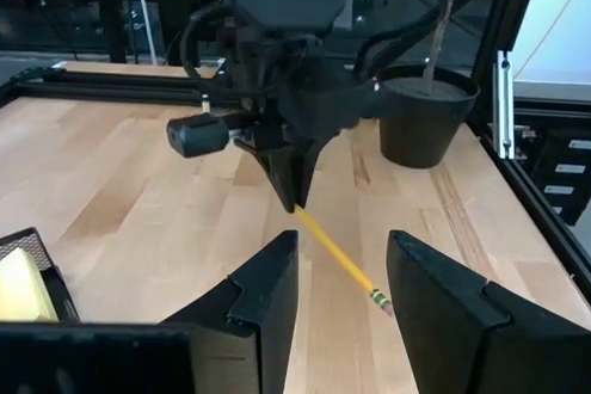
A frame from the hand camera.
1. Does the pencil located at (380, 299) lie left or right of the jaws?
Right.
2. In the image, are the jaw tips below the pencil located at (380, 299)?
No.
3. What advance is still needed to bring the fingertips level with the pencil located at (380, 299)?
16.4 centimetres.
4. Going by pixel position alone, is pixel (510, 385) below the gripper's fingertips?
Yes.
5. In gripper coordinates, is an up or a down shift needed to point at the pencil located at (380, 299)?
Down.
